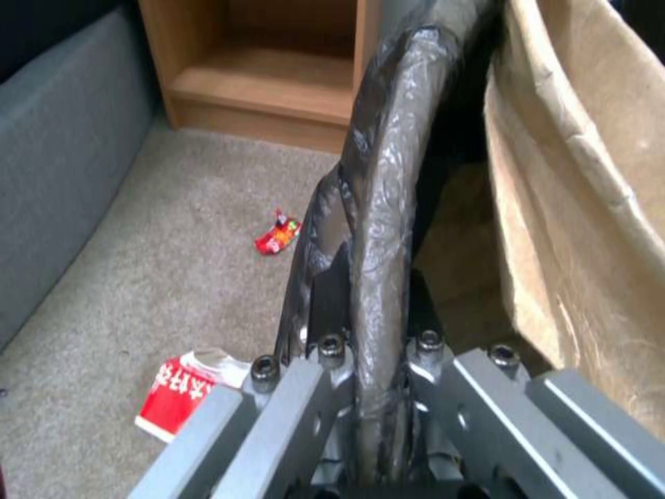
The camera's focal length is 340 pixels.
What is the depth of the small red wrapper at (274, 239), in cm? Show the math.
True size ≈ 7.3 cm
Edges: (264, 254), (290, 218)
Size in pixels = √((290 − 264)² + (254 − 218)²) = 44 px
Distance = focal length × true size / size in pixels = 340 × 7.3 / 44 = 56.4 cm
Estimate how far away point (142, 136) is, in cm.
64.8
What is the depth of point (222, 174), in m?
0.626
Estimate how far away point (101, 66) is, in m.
0.520
